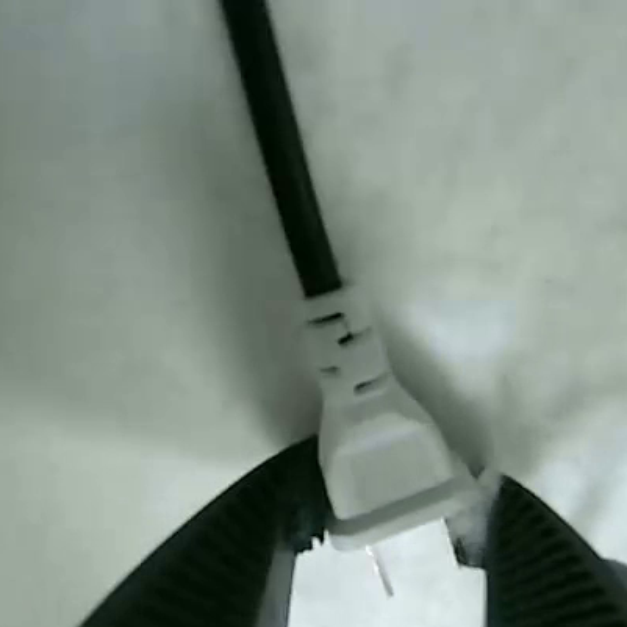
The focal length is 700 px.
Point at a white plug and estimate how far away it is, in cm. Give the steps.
Location: (393, 472)
Edge pixels: (327, 295), (410, 528)
Size in pixels = √((410 − 327)² + (528 − 295)²) = 247 px
True size ≈ 4.0 cm
Distance = focal length × true size / size in pixels = 700 × 4.0 / 247 = 11.3 cm
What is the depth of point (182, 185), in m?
0.095
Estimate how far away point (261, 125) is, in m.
0.093
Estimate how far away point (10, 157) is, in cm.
9.4
